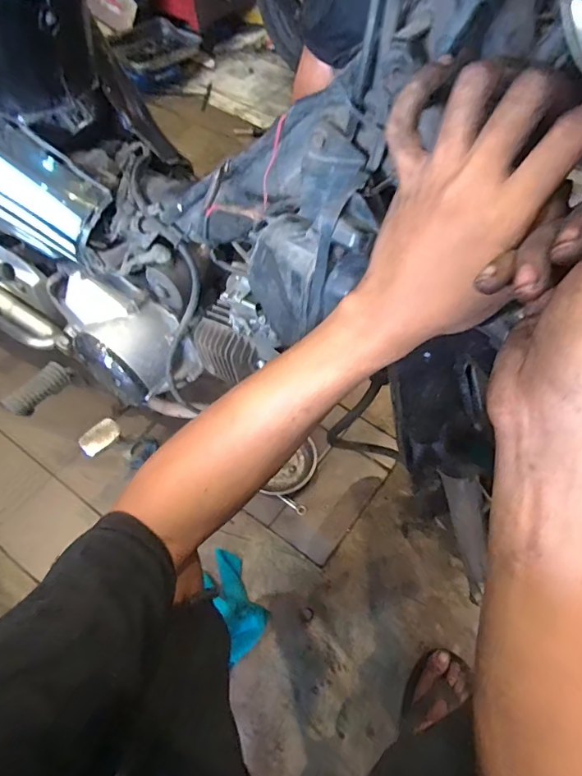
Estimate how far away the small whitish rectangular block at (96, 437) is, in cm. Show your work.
Edge pixels: (81, 450), (118, 425)
Actual size ~ 6.0 cm
Size in pixels = sqrt((118 - 81)**2 + (450 - 425)**2) = 45 px
Focal length ~ 470 px
Distance = focal length * actual size / size in pixels = 470 * 6.0 / 45 = 62.7 cm
